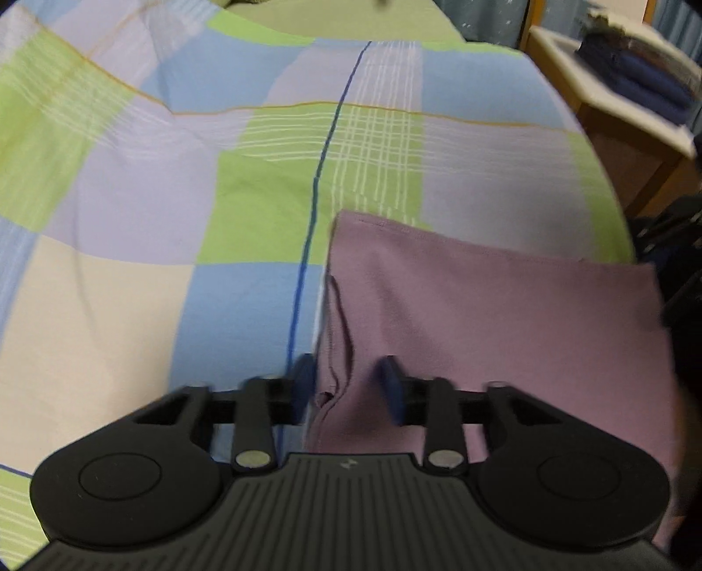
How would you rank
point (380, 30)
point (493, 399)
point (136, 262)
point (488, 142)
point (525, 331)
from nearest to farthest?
point (493, 399) < point (525, 331) < point (136, 262) < point (488, 142) < point (380, 30)

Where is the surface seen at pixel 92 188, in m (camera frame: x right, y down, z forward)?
(-0.215, -0.083, 0.200)

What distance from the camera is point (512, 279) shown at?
18.2 cm

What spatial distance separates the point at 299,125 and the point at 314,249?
122mm

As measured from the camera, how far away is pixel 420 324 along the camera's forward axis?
172mm

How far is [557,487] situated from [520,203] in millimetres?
218

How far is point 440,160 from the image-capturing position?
0.761ft

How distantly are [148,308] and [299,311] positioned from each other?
4.22 inches

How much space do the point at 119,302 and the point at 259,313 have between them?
11.0 centimetres

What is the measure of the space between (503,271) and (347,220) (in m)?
0.101

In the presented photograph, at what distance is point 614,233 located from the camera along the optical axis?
0.203 meters

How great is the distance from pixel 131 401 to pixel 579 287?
0.299 meters

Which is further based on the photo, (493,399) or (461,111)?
(461,111)

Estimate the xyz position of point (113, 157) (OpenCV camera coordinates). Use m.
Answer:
(-0.209, -0.115, 0.214)

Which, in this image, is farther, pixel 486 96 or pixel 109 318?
pixel 486 96

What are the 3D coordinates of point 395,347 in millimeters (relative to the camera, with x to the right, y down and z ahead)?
(23, 31, 169)

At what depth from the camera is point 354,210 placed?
201 mm

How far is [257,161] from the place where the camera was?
0.705ft

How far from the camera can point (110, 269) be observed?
192 mm

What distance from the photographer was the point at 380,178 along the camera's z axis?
22.0 cm

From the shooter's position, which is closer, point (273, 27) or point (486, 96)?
point (486, 96)

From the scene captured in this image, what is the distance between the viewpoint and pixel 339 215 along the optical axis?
19.7cm

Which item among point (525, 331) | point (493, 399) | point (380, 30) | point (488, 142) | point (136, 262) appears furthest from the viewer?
point (380, 30)
